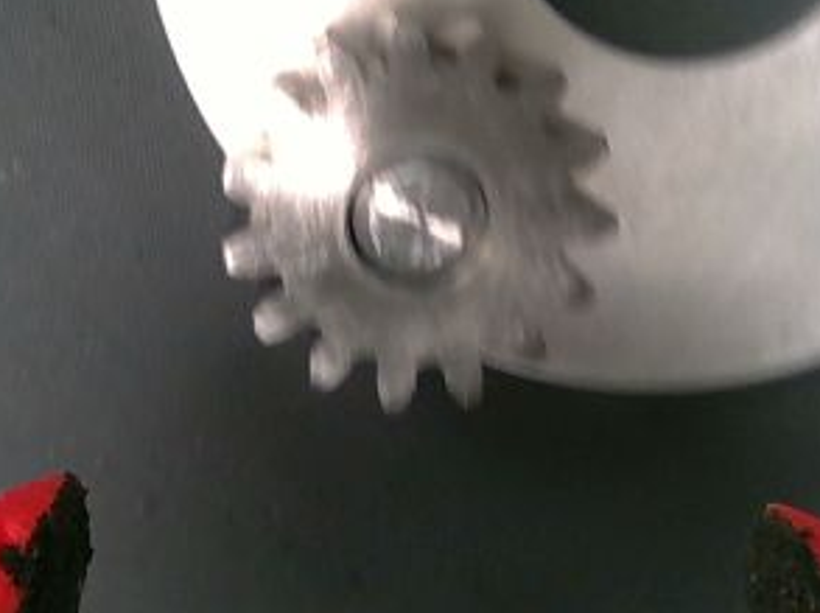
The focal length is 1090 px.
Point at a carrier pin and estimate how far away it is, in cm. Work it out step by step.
Location: (415, 214)
Edge pixels: (348, 223), (485, 223)
Span in pixels = 485 − 348 = 137 px
True span ≈ 1.4 cm
Distance from the camera = focal length × true span ÷ span in pixels = 1090 × 1.4 ÷ 137 = 11.1 cm
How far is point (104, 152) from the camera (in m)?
0.142
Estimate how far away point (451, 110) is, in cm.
11.1
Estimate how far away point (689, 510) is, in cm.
15.6
